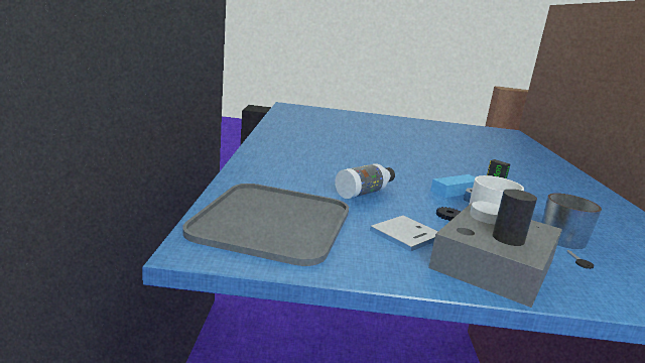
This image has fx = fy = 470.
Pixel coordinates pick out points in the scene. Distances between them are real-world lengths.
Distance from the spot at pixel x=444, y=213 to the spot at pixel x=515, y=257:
10.0 inches
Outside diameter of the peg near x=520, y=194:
1.8 inches
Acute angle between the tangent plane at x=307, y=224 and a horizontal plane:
0 degrees
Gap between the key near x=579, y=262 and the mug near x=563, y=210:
0.6 inches
